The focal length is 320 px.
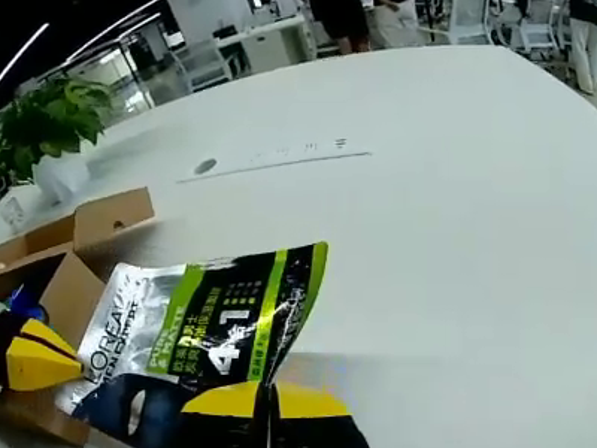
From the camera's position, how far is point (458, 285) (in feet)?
0.693

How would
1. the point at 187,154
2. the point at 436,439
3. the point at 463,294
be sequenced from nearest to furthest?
the point at 436,439 < the point at 463,294 < the point at 187,154

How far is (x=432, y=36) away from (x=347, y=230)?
2742mm

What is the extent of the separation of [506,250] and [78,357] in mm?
320

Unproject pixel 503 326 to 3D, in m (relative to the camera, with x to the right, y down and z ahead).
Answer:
(0.143, 0.067, 0.175)

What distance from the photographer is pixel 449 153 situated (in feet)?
1.114

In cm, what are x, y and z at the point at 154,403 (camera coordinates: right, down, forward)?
(-7.0, 9.0, 12.7)

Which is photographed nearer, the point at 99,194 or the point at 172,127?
the point at 99,194

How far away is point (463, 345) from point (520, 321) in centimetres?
4.8

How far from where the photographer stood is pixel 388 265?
0.806 feet

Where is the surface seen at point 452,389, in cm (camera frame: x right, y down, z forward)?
(9.7, 9.8, 15.7)

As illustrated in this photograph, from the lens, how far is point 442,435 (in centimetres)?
13.8

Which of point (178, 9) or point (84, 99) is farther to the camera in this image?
point (178, 9)

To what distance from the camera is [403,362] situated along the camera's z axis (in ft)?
0.595

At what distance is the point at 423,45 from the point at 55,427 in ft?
9.711

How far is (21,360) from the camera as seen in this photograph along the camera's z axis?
10.8 cm

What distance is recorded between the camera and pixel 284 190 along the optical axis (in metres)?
0.366

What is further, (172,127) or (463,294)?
(172,127)

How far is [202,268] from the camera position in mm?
181

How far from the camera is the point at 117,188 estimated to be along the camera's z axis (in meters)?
0.541

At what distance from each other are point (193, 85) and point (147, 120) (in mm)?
2361

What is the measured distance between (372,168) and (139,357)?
303 millimetres

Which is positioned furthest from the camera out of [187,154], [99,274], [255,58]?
[255,58]
